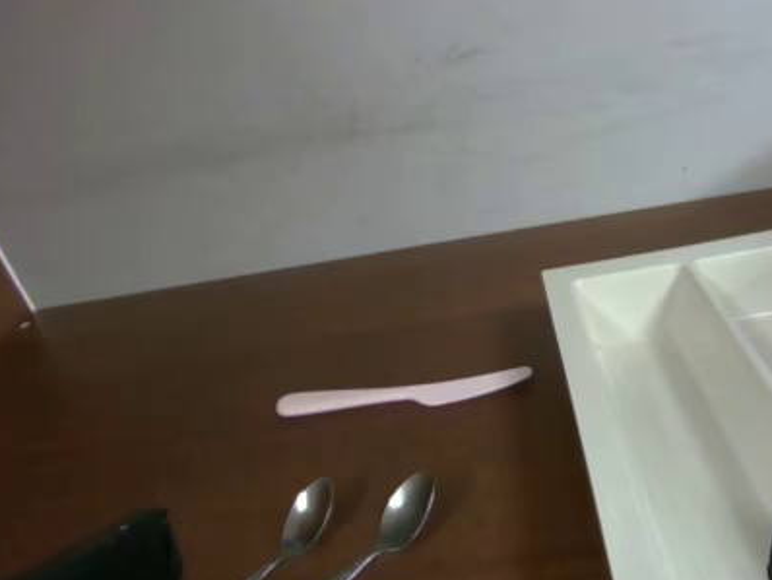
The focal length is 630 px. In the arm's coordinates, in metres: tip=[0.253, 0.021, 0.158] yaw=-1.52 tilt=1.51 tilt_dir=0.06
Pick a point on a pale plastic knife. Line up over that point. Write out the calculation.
Pale plastic knife: pixel (445, 392)
Going straight down, the gripper lands: below the image
Offset right in the image ~ -0.052 m
Offset up in the image ~ 0.265 m
Image right, in the arm's axes = (cos(yaw), sin(yaw)) = (cos(-1.52), sin(-1.52)) = (0.051, -0.999)
Image up, in the arm's axes = (-sin(yaw), cos(yaw)) = (0.999, 0.051)
Move = offset right * image right + offset up * image up = -0.052 * (0.051, -0.999) + 0.265 * (0.999, 0.051) = (0.262, 0.065) m
Target = tip + move = (0.253, 0.021) + (0.262, 0.065) = (0.515, 0.086) m
Length of the move = sqrt(0.262**2 + 0.065**2) = 0.270 m
Lined up already (within 0.02 m)? 0.270 >= 0.02, so no
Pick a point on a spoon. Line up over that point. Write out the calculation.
Spoon: pixel (410, 501)
Going straight down, the gripper lands: below the image
Offset right in the image ~ -0.062 m
Offset up in the image ~ 0.161 m
Image right, in the arm's axes = (cos(yaw), sin(yaw)) = (cos(-1.52), sin(-1.52)) = (0.051, -0.999)
Image up, in the arm's axes = (-sin(yaw), cos(yaw)) = (0.999, 0.051)
Move = offset right * image right + offset up * image up = -0.062 * (0.051, -0.999) + 0.161 * (0.999, 0.051) = (0.158, 0.070) m
Target = tip + move = (0.253, 0.021) + (0.158, 0.070) = (0.411, 0.091) m
Length of the move = sqrt(0.158**2 + 0.070**2) = 0.173 m
Lined up already (within 0.02 m)? 0.173 >= 0.02, so no
